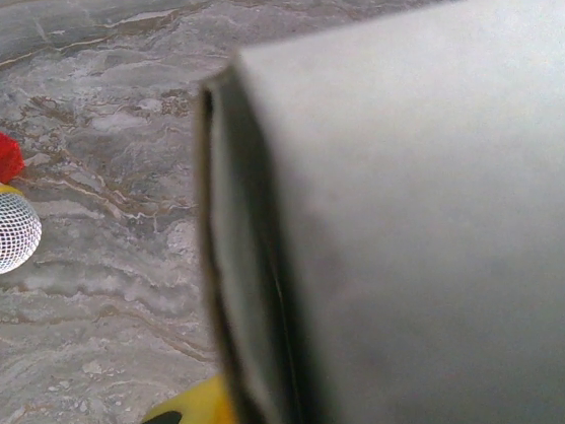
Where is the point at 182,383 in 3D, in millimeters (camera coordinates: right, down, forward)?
(-64, 110, 255)

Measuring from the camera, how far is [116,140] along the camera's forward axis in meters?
0.30

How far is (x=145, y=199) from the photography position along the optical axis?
0.29 meters

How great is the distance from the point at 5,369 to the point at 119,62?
0.773ft

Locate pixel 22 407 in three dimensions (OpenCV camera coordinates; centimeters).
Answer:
(-14.3, 10.7, 22.1)

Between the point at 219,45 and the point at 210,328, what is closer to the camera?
the point at 210,328

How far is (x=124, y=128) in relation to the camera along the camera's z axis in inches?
12.18

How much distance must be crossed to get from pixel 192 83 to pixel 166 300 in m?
0.19

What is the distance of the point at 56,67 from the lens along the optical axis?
30.8 cm

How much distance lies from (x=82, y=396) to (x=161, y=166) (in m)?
0.16

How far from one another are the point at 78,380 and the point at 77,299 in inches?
1.89

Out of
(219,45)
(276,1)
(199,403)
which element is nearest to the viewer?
(199,403)

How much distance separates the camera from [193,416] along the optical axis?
0.06 m

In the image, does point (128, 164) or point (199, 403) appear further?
point (128, 164)

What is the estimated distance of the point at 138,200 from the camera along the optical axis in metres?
0.29

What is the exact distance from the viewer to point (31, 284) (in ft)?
0.81

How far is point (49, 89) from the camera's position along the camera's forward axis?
299 millimetres

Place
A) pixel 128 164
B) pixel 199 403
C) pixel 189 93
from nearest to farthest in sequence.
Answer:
pixel 199 403 → pixel 128 164 → pixel 189 93

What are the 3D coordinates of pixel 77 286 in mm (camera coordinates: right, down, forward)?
(-129, 47, 255)

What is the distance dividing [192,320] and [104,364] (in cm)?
5.8

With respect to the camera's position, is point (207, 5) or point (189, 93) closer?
point (189, 93)

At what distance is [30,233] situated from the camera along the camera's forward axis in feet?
0.74

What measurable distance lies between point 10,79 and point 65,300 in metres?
0.17
